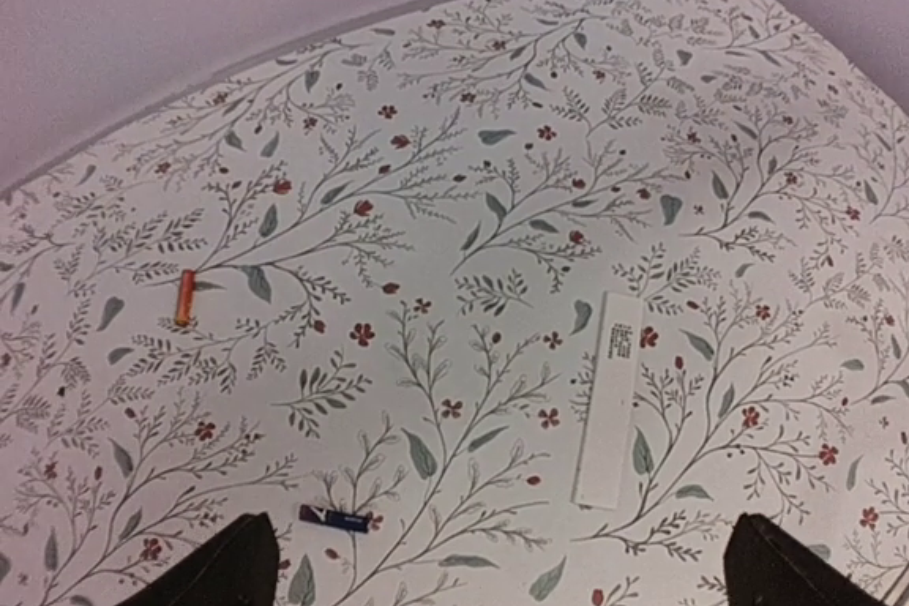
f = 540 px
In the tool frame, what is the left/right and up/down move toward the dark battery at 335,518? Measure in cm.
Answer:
left: 10, down: 16
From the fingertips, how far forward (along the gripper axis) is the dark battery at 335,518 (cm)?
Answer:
14
